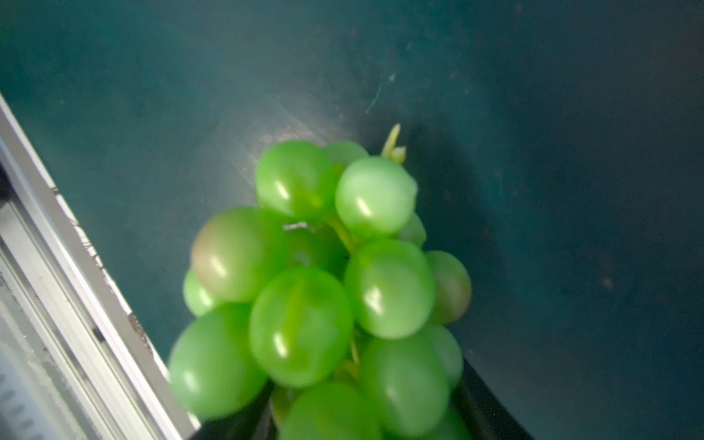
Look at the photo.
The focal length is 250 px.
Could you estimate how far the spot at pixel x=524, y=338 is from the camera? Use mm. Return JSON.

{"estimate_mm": 94}

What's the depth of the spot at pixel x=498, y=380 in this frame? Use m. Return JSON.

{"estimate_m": 0.098}

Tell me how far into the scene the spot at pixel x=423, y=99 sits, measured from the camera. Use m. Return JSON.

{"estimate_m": 0.085}

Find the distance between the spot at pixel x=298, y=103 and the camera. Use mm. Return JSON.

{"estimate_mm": 93}

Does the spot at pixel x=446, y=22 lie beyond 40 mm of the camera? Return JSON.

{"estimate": true}

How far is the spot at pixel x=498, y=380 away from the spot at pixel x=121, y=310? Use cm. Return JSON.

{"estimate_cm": 18.1}

